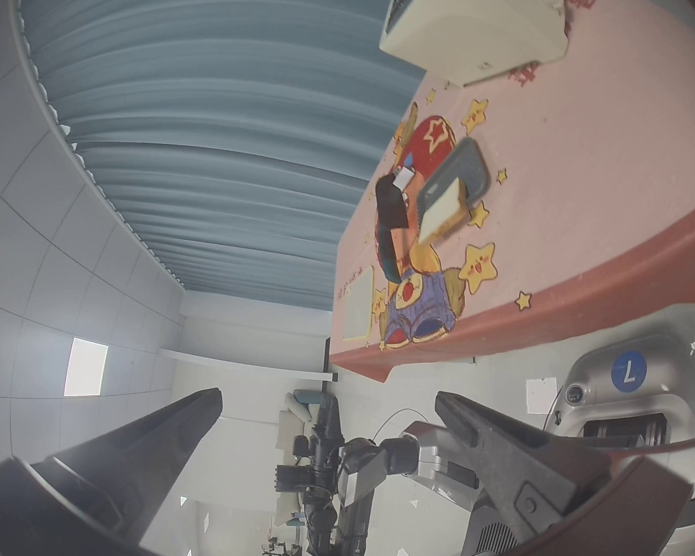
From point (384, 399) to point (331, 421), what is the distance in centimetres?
185.1

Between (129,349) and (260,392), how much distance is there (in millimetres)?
2221

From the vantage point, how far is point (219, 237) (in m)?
2.045

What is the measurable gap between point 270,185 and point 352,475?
1.565 meters

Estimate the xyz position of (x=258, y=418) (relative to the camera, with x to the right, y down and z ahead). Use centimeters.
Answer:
(-151.0, 244.7, 337.4)

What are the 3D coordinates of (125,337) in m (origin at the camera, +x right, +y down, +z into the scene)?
(-2.649, 0.713, 1.932)

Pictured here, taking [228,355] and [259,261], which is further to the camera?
[228,355]

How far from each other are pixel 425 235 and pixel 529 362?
0.853 meters

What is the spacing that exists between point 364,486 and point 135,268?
3.167 metres

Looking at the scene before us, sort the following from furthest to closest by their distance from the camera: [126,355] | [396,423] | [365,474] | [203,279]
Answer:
[203,279] → [126,355] → [396,423] → [365,474]

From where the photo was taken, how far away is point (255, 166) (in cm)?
126.0

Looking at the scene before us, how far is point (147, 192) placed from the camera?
1396 millimetres

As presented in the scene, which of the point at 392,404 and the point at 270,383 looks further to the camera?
the point at 270,383

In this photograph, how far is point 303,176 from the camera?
1.348 meters

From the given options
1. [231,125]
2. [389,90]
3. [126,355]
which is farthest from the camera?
[126,355]

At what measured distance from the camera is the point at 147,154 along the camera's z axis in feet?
3.490

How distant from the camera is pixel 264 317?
12.716 feet

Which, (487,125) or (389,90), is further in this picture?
(389,90)

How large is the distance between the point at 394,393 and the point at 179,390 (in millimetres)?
3717

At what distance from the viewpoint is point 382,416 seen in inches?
74.77

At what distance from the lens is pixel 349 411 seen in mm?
2736

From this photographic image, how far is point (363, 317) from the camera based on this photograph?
0.631m

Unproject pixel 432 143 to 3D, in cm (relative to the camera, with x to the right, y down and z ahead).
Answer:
(17.1, -26.5, 40.0)
